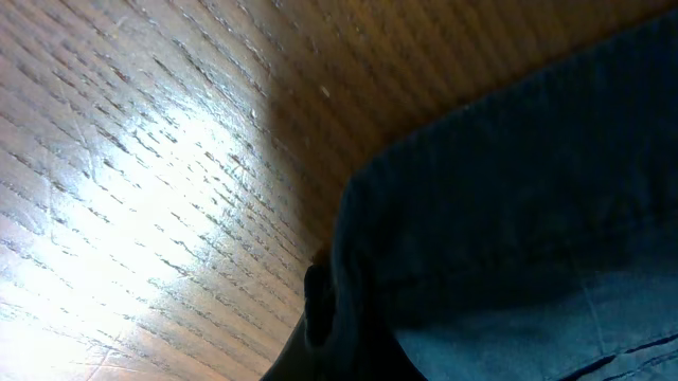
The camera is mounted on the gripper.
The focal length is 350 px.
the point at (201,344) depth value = 10.4cm
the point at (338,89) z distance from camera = 6.7cm
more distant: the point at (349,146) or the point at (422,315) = the point at (422,315)
